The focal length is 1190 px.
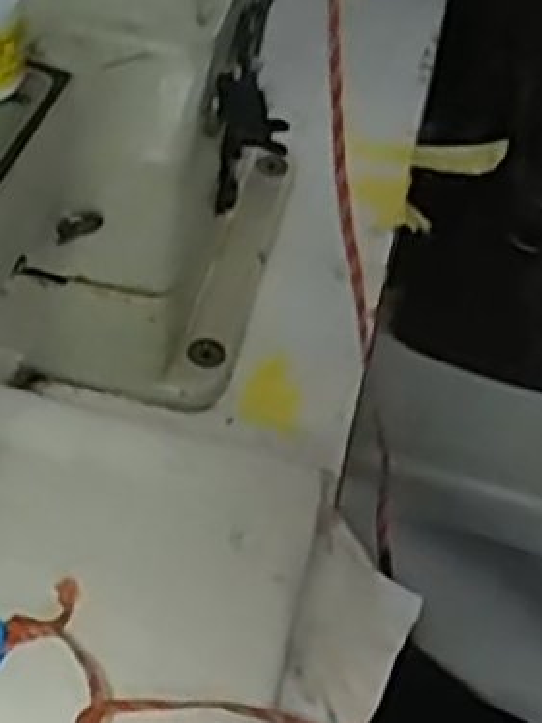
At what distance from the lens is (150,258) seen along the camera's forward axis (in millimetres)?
420

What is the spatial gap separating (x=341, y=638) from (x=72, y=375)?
0.480ft

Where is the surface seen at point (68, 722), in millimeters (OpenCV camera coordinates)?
(-61, 108, 361)

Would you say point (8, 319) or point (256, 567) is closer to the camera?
point (256, 567)

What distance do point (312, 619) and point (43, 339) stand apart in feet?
0.494

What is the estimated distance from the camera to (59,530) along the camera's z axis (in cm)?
40.5

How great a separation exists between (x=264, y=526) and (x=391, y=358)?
38.5 cm

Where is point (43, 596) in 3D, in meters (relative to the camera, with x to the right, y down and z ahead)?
(-0.075, 0.077, 0.390)

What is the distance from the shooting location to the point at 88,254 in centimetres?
42.3

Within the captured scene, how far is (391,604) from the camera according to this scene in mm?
452

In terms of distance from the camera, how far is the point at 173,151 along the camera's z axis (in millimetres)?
390

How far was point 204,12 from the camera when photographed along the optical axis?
0.375m

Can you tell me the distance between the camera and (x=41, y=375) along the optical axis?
0.473 m

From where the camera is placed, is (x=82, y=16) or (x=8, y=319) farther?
(x=8, y=319)

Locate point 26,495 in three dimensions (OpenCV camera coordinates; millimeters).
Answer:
(-85, 46, 411)

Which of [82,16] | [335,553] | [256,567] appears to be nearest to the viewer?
[82,16]

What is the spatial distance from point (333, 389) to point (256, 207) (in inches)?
4.31

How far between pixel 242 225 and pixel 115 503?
18.4 centimetres

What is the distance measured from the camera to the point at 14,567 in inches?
15.52

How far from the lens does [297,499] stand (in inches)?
16.86

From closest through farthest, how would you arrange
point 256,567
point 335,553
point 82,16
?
1. point 82,16
2. point 256,567
3. point 335,553
